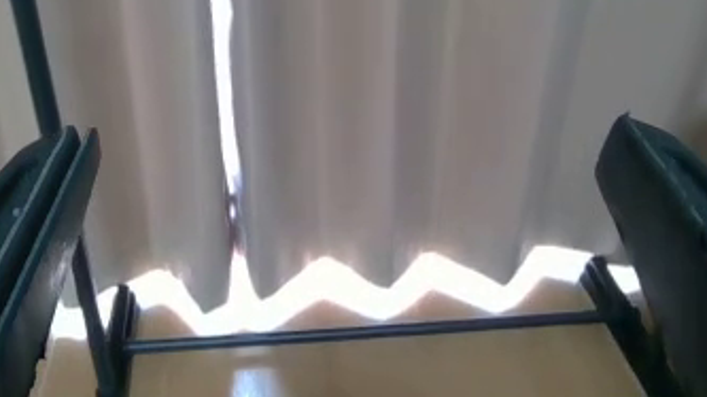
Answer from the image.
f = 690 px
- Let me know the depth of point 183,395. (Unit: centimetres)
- 94.3cm
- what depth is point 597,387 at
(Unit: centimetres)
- 99.0cm
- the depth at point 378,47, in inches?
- 33.3in
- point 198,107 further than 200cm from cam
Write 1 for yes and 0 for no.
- 0
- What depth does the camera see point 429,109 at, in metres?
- 0.933m
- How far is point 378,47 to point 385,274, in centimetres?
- 37.6cm
